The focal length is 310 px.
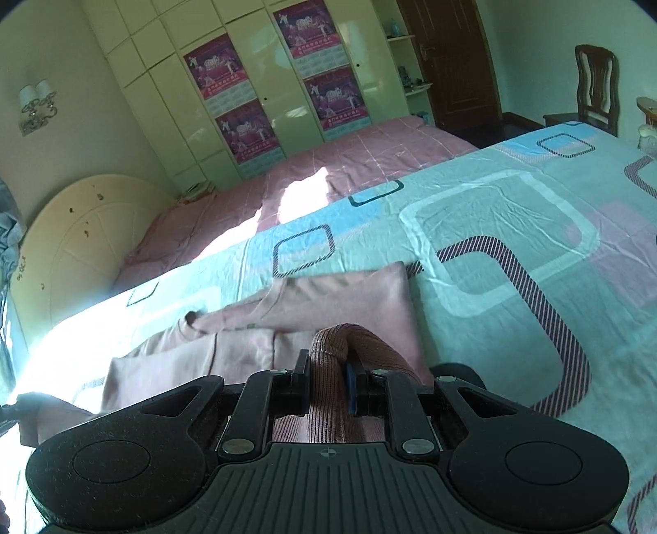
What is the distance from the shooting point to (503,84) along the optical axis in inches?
92.71

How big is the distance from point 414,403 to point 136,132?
2.77 m

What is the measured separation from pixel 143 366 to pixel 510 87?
362.1 cm

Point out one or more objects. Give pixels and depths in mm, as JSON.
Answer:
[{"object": "turquoise patterned bedsheet", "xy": [513, 230], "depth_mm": 358}]

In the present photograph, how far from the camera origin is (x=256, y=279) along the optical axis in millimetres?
498

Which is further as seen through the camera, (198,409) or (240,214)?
(240,214)

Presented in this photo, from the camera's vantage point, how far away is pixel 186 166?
2.32m

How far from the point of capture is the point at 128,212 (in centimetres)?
168.3

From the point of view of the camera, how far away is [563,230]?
0.32 meters

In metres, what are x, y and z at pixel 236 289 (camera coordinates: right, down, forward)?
(-0.153, 0.009, 0.496)

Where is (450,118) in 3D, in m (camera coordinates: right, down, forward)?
(1.241, -1.687, 2.615)

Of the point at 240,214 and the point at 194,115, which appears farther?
the point at 194,115

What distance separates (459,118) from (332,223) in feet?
9.61

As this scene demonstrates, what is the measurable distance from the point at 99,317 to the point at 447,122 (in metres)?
3.21

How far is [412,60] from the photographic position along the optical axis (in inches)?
86.97

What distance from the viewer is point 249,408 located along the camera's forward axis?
0.07m

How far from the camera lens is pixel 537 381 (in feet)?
0.72

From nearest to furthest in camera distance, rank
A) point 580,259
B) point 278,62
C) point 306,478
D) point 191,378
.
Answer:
point 306,478 → point 580,259 → point 191,378 → point 278,62
